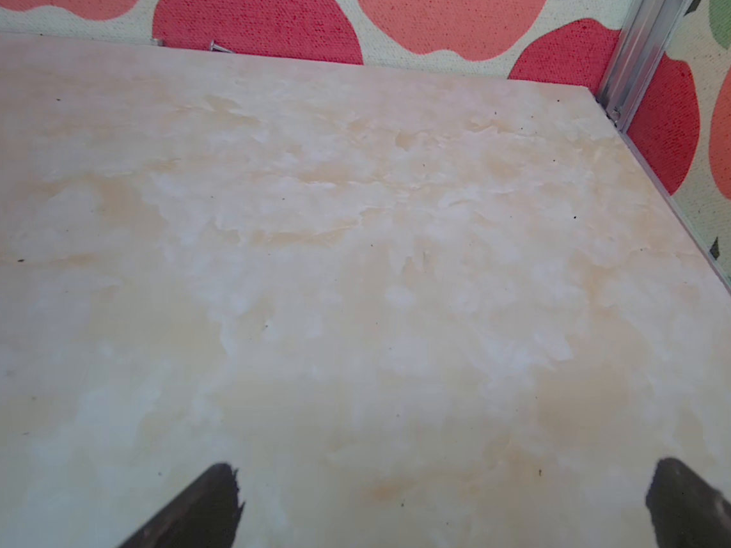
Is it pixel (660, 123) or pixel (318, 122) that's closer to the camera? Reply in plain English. In the depth comparison of pixel (660, 123) and pixel (318, 122), the closer one is pixel (318, 122).
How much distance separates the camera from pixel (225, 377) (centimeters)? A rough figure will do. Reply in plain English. The photo places pixel (225, 377) at a depth of 20 cm.
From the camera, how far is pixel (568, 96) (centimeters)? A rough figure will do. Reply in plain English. The z-distance from the camera to pixel (568, 96) is 40 cm.
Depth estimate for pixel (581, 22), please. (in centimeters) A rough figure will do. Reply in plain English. From where the picture was taken, pixel (581, 22) is about 37 cm away.
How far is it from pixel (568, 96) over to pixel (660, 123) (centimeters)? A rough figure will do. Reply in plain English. Measured point to point, pixel (568, 96) and pixel (660, 123) are 10 cm apart.
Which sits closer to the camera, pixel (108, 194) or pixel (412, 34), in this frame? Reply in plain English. Out of pixel (108, 194) and pixel (412, 34), closest to the camera is pixel (108, 194).
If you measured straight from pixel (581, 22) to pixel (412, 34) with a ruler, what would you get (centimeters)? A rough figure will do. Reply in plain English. Measured point to point, pixel (581, 22) and pixel (412, 34) are 16 cm apart.
